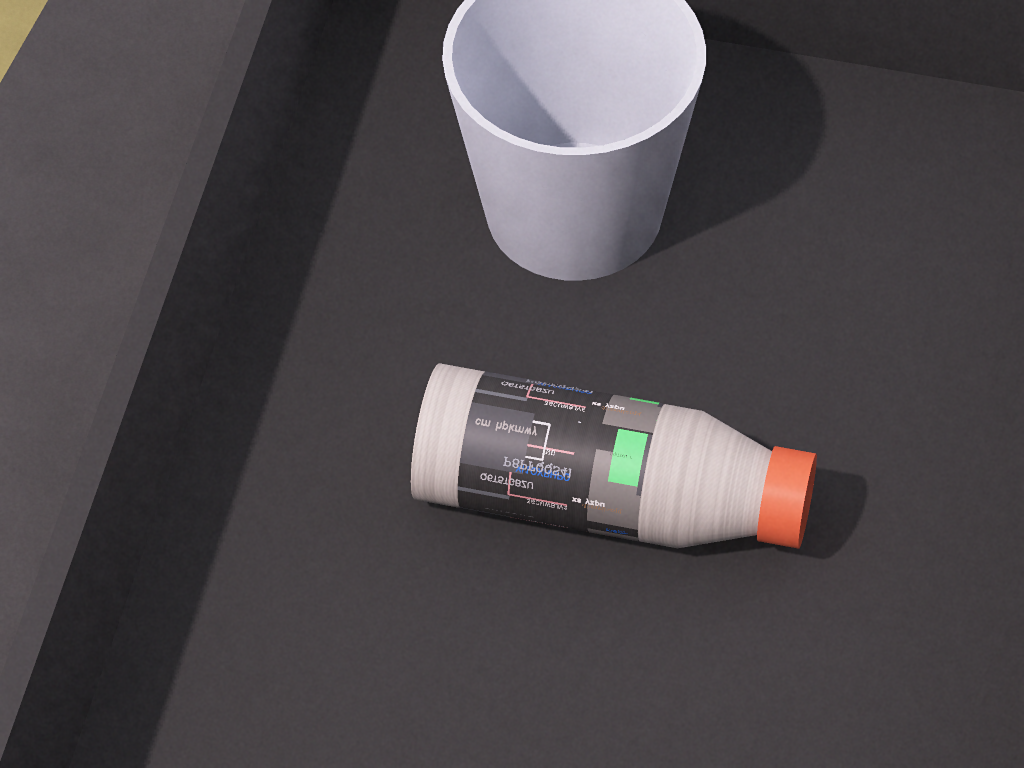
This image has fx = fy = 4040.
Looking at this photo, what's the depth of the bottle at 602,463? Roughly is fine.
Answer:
1.2 metres
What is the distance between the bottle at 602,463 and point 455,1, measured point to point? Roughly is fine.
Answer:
0.2 metres
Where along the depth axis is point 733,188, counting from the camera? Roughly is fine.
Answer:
1.4 metres
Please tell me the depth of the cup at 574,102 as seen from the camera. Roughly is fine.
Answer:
1.4 metres
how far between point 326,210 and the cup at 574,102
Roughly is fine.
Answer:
0.1 metres
